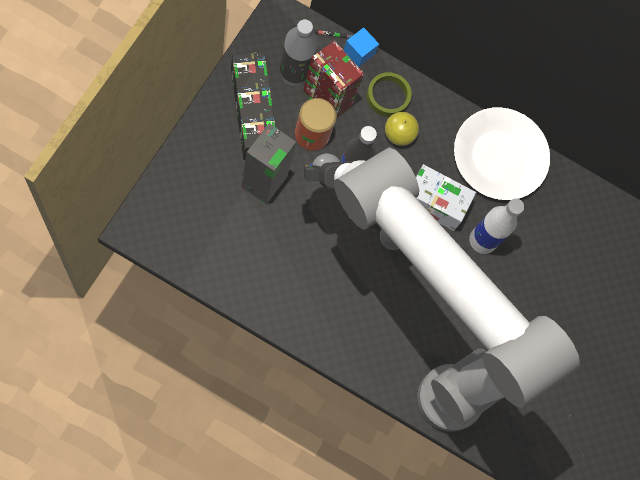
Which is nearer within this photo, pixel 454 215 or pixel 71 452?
pixel 454 215

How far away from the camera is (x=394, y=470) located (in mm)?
2801

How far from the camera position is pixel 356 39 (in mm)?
2239

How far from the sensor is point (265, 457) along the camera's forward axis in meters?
2.77

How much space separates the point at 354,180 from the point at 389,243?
0.41 m

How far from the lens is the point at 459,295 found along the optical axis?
1.65m

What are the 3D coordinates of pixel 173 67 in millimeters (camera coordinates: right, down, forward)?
(-329, -388, 2387)

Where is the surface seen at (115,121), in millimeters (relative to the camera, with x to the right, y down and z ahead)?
(-423, -245, 2194)

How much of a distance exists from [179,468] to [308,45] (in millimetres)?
1215

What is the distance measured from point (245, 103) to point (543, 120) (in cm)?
102.8

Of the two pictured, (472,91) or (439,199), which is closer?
(439,199)

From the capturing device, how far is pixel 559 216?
223.6 centimetres

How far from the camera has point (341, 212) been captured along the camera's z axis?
2181 mm

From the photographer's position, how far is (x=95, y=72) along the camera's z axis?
300.8 cm

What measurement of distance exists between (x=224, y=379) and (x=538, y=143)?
107.4 cm

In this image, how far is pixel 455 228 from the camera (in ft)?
7.16

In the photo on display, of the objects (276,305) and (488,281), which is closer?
(488,281)
